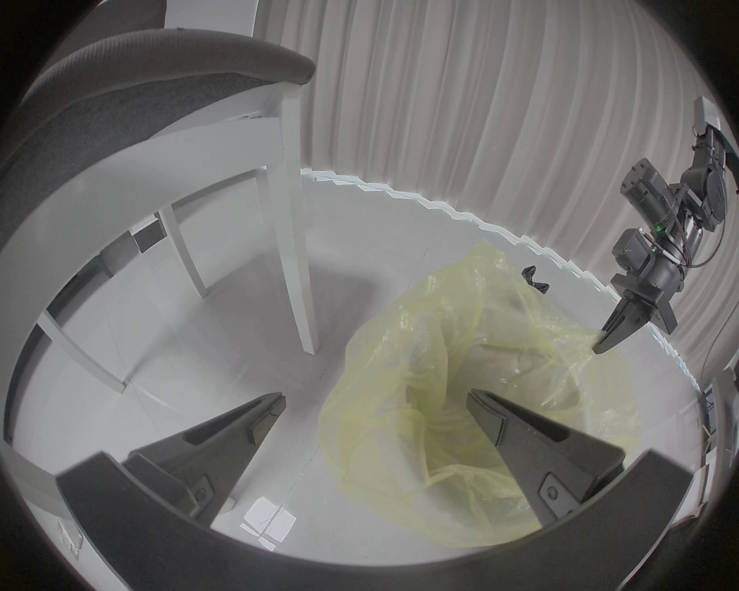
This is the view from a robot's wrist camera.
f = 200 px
Give the depth of the spot at column 243, row 397 relative to the camera. Report lengths in centimeters. Round it.
Answer: Roughly 31 centimetres
Need depth of the spot at column 370, row 213 from the camera. Report lengths in centimeters. Round it.
Answer: Roughly 94 centimetres
What's the camera depth reading for the spot at column 351, row 152 (centimeters)? Round it.
Answer: Roughly 119 centimetres
which is nearer, the spot at column 221, row 267 or the spot at column 365, row 167
Answer: The spot at column 221, row 267
